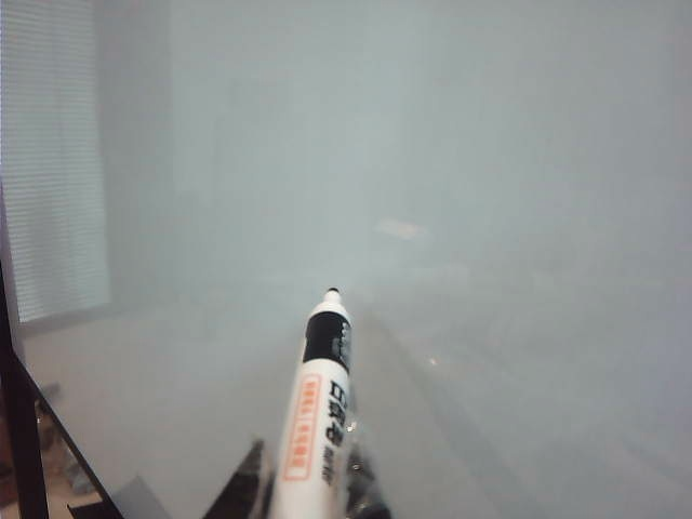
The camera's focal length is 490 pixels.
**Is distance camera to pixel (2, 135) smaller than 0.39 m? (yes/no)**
no

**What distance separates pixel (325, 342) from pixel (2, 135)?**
about 0.513 m

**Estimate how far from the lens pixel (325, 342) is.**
about 0.141 m

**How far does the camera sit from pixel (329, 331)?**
about 0.147 m

